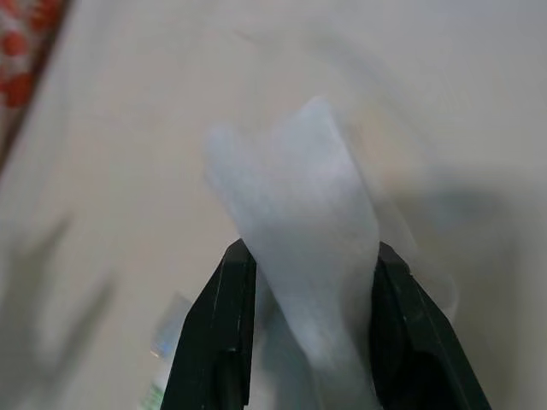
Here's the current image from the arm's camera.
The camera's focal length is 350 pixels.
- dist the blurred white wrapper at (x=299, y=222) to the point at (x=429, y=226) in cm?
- 3.7 centimeters or so.
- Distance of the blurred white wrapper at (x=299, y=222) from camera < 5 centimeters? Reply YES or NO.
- NO
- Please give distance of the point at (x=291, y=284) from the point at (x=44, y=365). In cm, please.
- My estimate is 18.0 centimeters.
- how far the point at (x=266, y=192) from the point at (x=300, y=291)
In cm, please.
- Just about 2.7 centimeters.
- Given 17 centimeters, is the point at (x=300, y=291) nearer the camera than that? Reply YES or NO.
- YES
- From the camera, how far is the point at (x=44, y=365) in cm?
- Its depth is about 18.6 centimeters.
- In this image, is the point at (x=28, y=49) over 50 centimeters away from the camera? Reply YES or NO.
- NO
